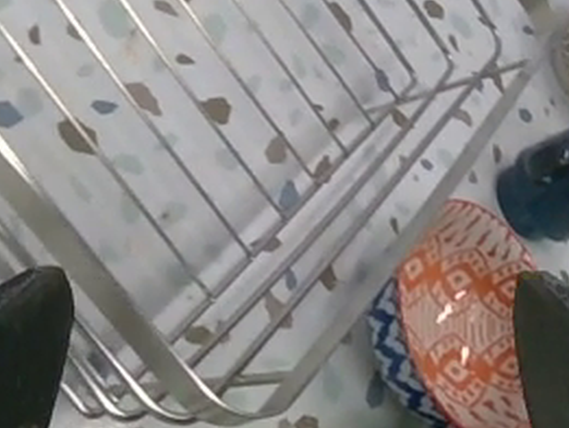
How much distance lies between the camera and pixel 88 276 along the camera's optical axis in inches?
8.71

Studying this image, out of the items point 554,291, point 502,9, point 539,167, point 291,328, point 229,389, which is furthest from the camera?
point 502,9

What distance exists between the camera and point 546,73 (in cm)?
64.2

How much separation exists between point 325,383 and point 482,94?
0.857 ft

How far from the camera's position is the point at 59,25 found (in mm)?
375

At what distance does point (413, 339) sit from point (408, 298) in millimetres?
21

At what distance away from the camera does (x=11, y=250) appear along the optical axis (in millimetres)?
329

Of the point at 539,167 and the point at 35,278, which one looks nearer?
the point at 35,278

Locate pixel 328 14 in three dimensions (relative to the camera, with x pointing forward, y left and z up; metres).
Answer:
(0.496, -0.026, 0.118)

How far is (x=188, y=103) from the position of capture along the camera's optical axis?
40.7 cm

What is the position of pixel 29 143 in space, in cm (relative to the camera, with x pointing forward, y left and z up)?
(34.8, 10.3, 2.9)

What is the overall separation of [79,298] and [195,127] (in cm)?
10.5

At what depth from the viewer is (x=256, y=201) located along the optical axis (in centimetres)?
41.3

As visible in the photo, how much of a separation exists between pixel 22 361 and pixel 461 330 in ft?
1.168

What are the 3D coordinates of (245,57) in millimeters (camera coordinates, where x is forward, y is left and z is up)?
(441, 20, 82)

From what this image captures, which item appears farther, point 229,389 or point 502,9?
point 502,9

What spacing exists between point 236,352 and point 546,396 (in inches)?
10.37

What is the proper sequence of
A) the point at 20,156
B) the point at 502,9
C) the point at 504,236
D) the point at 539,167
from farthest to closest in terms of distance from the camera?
the point at 502,9
the point at 539,167
the point at 504,236
the point at 20,156

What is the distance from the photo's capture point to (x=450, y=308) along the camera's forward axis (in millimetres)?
457

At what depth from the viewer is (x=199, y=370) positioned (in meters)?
0.364

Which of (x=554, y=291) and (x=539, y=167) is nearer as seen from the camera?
(x=554, y=291)

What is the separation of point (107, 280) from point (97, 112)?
0.168 metres

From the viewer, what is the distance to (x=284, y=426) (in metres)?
0.381
